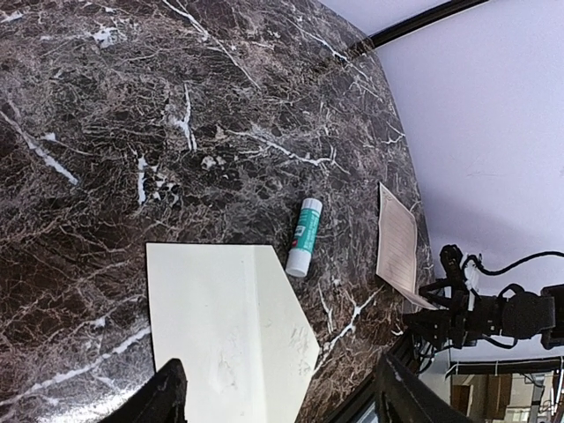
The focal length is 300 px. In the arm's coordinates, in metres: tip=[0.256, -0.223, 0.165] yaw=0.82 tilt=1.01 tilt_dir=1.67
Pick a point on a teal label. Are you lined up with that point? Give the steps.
Teal label: at (306, 229)
Where the gripper would land if lowered vertically: (131, 326)
Error right in the picture ≈ 0.176 m
Error up in the picture ≈ 0.097 m
Picture right, in the arm's axes = (cos(yaw), sin(yaw)) = (cos(0.82), sin(0.82)) = (0.682, 0.731)
Picture up, in the arm's axes = (-sin(yaw), cos(yaw)) = (-0.731, 0.682)
Move = error right × picture right + error up × picture up = 0.176 × (0.682, 0.731) + 0.097 × (-0.731, 0.682) = (0.049, 0.195) m
Target = tip + move = (0.256, -0.223) + (0.049, 0.195) = (0.305, -0.028) m
Distance to move = √(0.049² + 0.195²) = 0.201 m
Lined up (within 0.02 m)? 0.201 ≥ 0.02, so no
